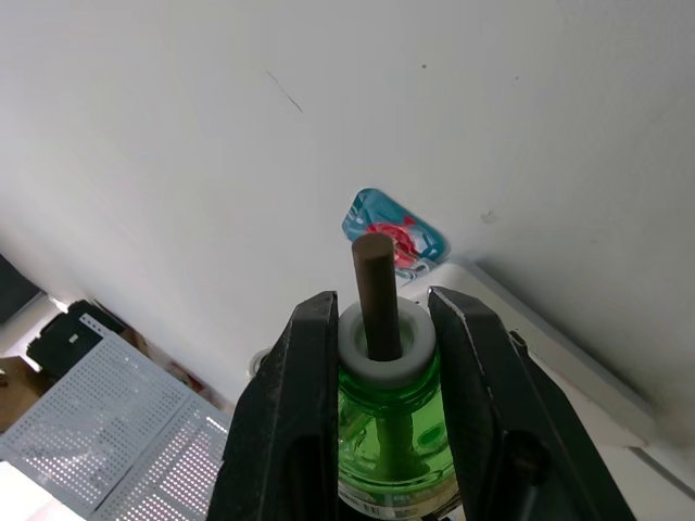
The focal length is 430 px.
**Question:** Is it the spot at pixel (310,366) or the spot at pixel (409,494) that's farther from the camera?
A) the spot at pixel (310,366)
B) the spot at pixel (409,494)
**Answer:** B

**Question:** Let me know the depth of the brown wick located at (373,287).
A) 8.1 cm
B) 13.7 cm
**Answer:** A

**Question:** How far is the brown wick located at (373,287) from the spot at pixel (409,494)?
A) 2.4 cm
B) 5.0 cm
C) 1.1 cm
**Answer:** B

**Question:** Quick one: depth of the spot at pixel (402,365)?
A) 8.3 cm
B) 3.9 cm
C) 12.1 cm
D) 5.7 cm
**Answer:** A

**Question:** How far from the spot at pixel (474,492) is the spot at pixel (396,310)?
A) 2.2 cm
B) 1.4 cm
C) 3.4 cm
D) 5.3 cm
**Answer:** C

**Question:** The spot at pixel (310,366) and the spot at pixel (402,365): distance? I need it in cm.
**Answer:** 2.2 cm

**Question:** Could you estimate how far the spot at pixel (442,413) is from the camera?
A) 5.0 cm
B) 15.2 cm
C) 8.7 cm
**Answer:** C

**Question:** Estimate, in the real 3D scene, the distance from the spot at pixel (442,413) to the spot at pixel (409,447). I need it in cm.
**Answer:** 1.1 cm

